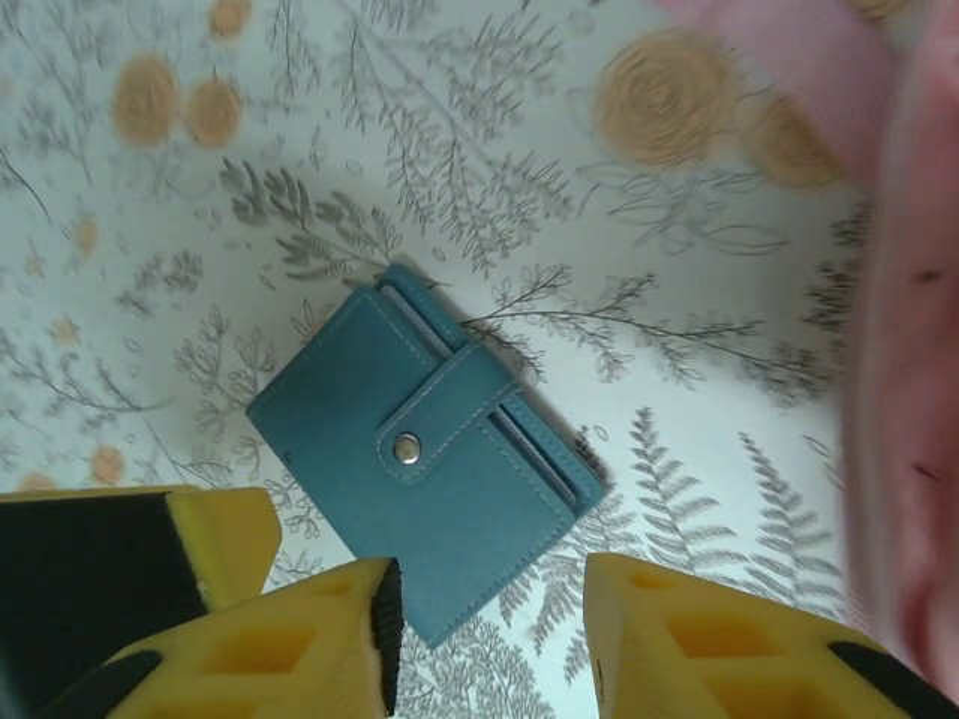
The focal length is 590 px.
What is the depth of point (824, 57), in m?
0.15
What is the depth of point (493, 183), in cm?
19.2
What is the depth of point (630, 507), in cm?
17.9
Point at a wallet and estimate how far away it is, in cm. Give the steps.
Position in the image: (405, 427)
Opposite edges: (319, 331), (521, 570)
Span in pixels = √((521 − 319)² + (570 − 331)²) = 313 px
Actual span ≈ 10.3 cm
Depth = focal length × actual span / span in pixels = 590 × 10.3 / 313 = 19.4 cm
